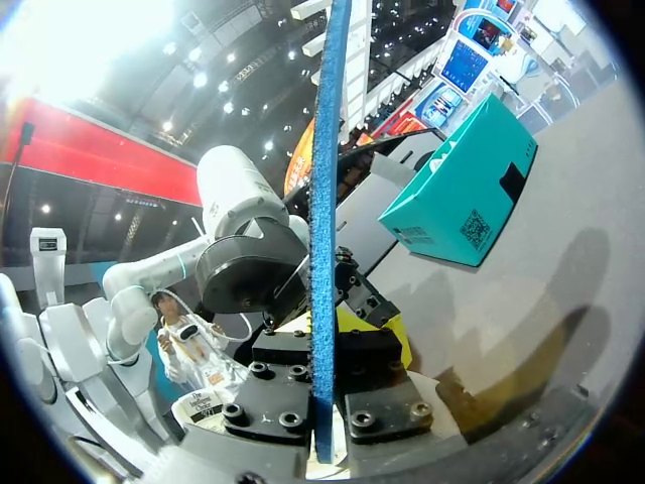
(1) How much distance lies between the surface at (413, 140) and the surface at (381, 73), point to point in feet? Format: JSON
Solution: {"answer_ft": 18.8}
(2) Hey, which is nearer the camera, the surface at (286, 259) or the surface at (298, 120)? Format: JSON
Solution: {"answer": "surface at (286, 259)"}
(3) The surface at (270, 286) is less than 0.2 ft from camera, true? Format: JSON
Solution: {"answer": false}
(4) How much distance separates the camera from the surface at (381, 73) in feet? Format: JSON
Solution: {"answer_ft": 19.6}
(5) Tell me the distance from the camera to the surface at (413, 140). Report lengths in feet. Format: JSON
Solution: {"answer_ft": 8.2}
